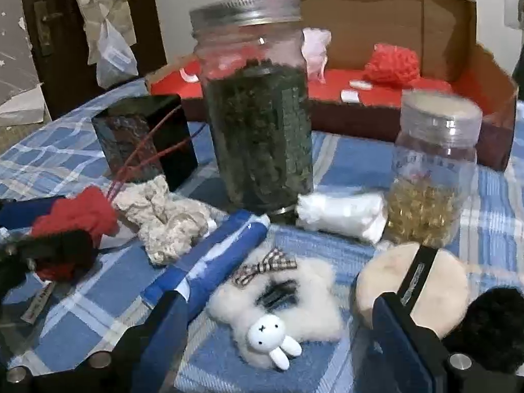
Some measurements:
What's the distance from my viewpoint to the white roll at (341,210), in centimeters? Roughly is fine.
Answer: Close to 16 centimeters.
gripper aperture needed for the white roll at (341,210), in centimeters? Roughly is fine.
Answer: About 2 centimeters, judging by the image.
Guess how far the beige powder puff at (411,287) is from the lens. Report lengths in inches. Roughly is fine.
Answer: Maybe 5 inches.
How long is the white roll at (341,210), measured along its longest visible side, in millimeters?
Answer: Looks like 48 millimeters.
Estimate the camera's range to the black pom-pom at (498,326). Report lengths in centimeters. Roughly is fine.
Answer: Looks like 9 centimeters.
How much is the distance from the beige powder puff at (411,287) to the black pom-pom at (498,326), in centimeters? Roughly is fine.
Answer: About 4 centimeters.
